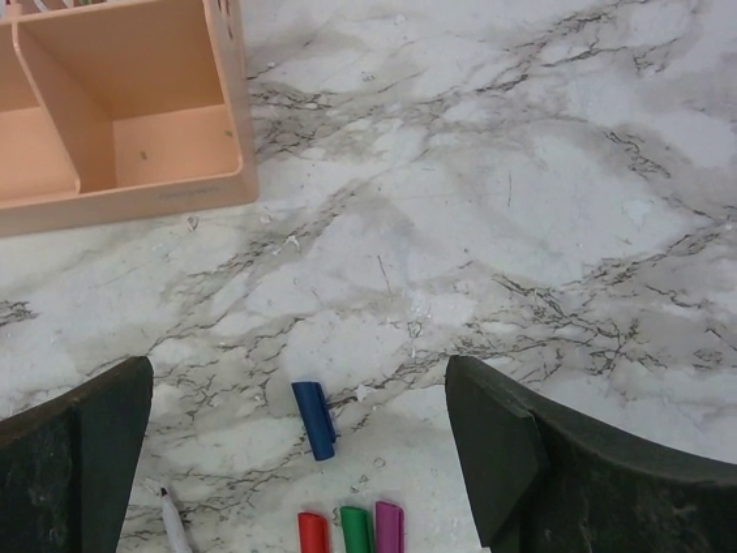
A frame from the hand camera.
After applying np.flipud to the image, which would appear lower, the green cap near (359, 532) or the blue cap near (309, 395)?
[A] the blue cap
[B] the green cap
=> A
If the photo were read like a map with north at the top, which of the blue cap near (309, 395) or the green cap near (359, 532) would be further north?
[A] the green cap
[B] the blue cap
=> B
